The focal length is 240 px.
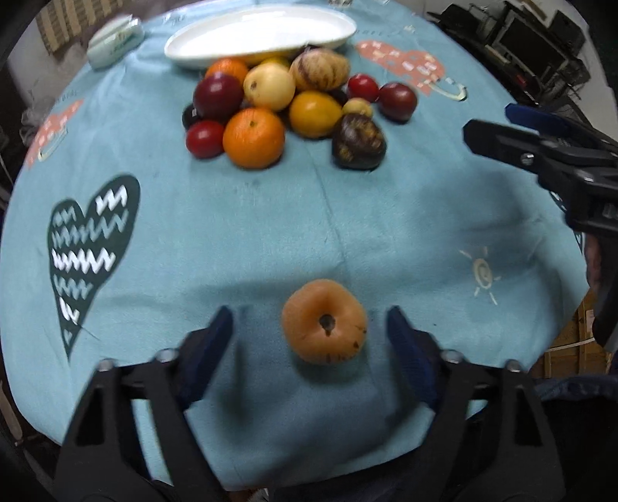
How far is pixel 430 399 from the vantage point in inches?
2.33

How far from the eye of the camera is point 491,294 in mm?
139

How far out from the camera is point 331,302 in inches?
4.36

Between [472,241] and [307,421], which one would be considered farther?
[472,241]

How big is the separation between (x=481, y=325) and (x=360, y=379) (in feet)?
0.321

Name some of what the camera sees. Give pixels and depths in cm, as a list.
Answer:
- lone orange-brown fruit [325,323]: 10.9 cm

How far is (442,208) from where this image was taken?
0.165 m

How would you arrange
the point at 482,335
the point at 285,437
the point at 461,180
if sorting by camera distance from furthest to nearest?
the point at 461,180 → the point at 482,335 → the point at 285,437

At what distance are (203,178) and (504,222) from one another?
0.861 feet

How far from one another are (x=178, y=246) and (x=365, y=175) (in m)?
0.141

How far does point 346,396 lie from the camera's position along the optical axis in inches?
4.58

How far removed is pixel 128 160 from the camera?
15.9 cm

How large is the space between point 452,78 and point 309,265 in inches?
14.02

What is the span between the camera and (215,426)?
10.3cm

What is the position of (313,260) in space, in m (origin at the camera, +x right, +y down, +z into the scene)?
(0.003, 0.009, 0.143)

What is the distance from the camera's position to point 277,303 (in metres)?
0.133

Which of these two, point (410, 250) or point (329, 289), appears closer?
point (329, 289)

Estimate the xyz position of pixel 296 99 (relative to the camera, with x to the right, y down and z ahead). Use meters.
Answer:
(-0.009, -0.108, 0.153)
